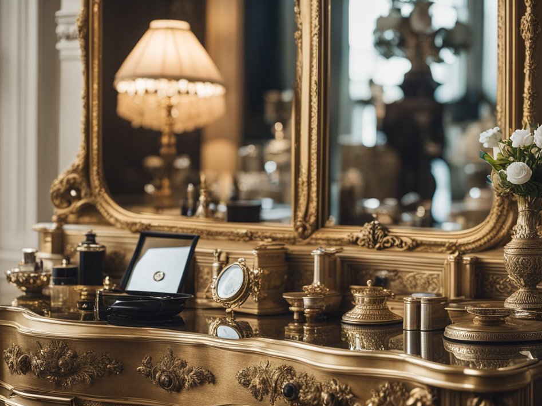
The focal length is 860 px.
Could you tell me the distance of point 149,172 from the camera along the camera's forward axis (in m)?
4.05

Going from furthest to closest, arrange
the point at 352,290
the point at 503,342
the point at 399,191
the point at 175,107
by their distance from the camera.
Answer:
the point at 399,191
the point at 175,107
the point at 352,290
the point at 503,342

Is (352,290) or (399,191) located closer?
(352,290)

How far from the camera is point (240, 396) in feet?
8.08

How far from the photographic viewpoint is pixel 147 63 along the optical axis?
371 centimetres

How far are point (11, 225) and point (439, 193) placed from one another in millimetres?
2554

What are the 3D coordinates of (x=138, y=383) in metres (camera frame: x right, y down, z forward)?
(-0.41, 0.55, 2.65)

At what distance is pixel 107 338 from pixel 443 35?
3606 mm

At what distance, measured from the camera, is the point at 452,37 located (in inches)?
226

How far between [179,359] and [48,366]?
47 centimetres

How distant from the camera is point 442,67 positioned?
6425 millimetres

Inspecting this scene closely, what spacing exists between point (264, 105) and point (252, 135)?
0.89 ft

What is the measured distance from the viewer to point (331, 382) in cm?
226

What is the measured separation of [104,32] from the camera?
143 inches

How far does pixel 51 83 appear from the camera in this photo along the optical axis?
443 centimetres

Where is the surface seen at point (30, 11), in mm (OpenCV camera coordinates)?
(-1232, -979, 4421)

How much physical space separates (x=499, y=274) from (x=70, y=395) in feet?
4.67

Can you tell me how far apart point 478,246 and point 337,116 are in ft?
3.09

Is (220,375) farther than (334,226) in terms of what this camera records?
No

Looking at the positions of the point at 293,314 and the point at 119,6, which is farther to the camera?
the point at 119,6

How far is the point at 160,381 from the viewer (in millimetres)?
2599

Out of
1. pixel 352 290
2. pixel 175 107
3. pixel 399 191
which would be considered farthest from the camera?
pixel 399 191

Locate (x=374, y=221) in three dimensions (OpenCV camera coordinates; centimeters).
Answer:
(36, 6, 298)
